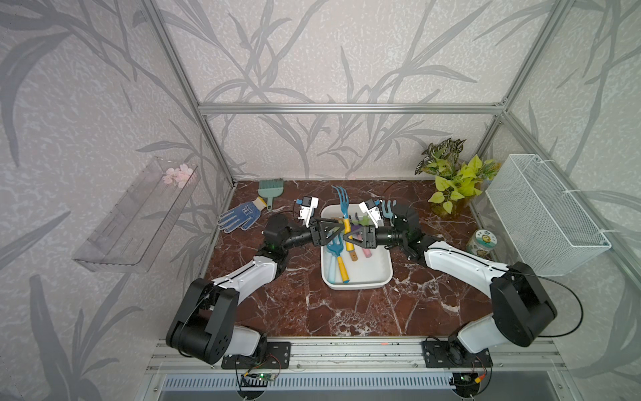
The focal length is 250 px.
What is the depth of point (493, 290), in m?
0.45
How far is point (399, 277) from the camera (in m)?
0.92
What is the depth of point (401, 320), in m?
0.82
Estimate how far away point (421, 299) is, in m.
0.86
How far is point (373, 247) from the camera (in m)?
0.69
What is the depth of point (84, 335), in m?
0.56
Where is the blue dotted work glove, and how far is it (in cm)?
(248, 213), 109.9 cm
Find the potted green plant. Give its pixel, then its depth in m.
(458, 180), 0.902 m
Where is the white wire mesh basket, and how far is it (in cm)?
(548, 244), 94.4 cm
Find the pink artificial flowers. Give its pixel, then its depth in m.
(183, 176), 0.769 m
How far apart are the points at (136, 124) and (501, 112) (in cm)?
124.6
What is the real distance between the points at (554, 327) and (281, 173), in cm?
120.1
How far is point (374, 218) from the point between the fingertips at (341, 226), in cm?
10.6
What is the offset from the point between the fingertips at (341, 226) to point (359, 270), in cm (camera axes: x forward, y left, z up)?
16.6, -7.1, -18.5
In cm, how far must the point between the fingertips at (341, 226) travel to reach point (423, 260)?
25.9
